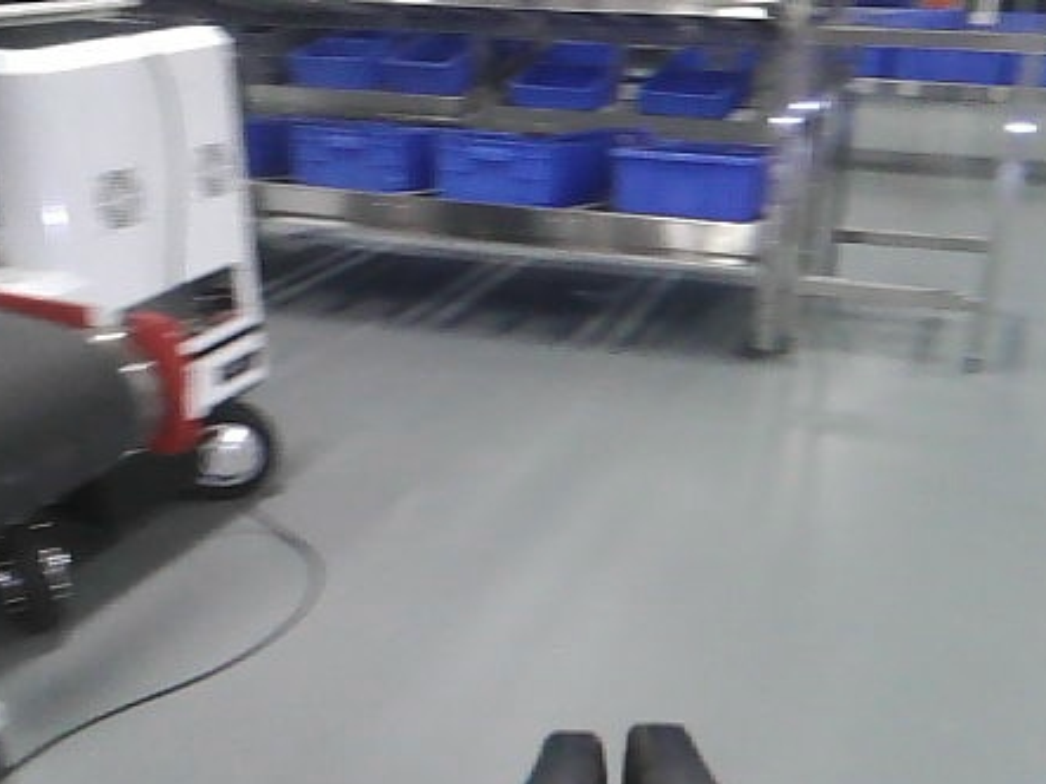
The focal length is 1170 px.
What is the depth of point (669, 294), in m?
3.524
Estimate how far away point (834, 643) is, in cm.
184.5
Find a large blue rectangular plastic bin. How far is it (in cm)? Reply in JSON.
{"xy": [664, 178], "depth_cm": 282.3}
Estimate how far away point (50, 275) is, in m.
1.706
